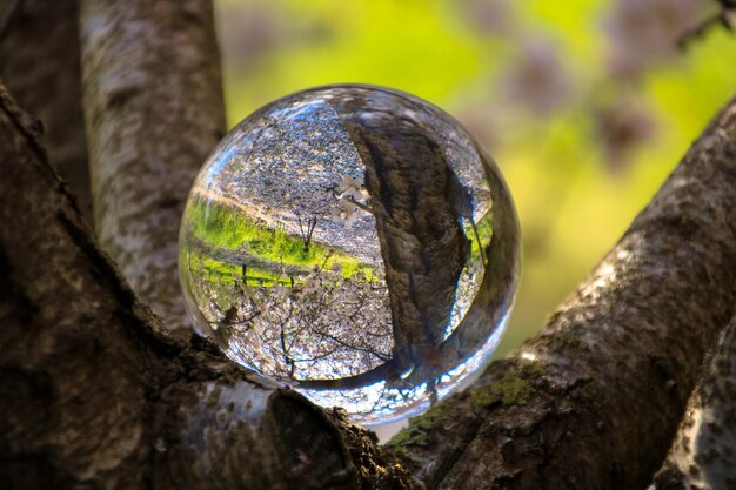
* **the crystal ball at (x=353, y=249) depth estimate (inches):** 13.2
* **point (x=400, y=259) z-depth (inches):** 13.3
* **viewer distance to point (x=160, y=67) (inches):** 18.7
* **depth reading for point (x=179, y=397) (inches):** 11.9
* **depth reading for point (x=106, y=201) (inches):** 18.0
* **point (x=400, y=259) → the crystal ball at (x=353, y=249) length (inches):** 0.5
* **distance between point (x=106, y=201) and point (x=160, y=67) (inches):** 2.0
